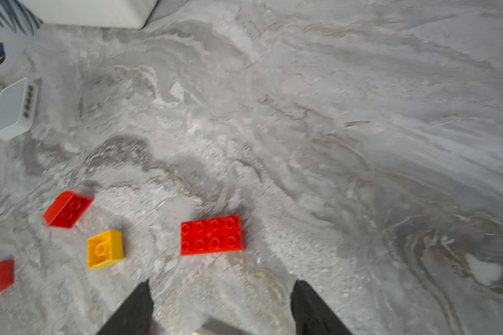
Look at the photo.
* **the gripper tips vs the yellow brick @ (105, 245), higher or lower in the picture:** Lower.
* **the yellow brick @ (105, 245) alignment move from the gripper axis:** Left 5.5 inches, then down 4.1 inches.
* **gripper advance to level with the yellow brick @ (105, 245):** 5.2 inches.
